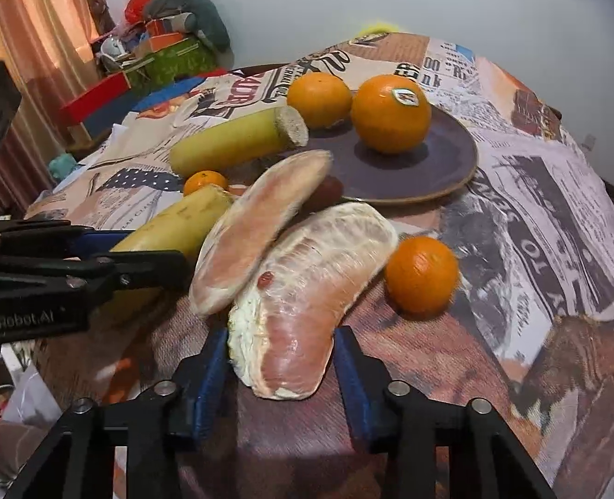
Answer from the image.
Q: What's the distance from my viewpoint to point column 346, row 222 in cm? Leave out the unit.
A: 15.3
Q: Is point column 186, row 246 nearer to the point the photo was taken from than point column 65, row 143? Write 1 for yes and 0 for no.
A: 1
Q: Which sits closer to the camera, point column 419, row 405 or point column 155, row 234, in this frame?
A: point column 419, row 405
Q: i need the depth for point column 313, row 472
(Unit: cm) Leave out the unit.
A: 8.2
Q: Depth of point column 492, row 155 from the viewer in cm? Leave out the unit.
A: 22.0
